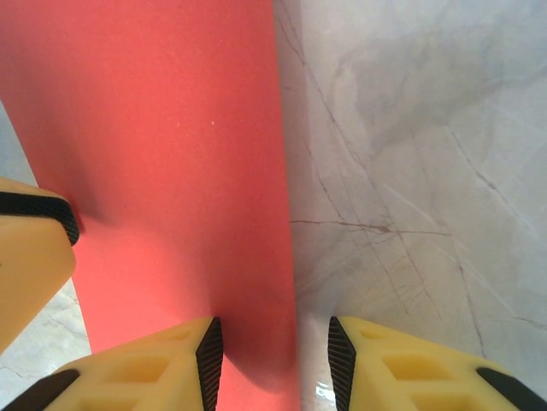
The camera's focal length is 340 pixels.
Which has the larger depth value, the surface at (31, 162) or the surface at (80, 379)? surface at (31, 162)
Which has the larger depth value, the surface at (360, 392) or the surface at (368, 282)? surface at (368, 282)
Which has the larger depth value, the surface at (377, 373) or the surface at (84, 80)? surface at (84, 80)
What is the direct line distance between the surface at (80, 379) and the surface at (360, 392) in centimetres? 5
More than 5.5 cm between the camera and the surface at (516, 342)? yes
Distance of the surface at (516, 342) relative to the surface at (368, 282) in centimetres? 3
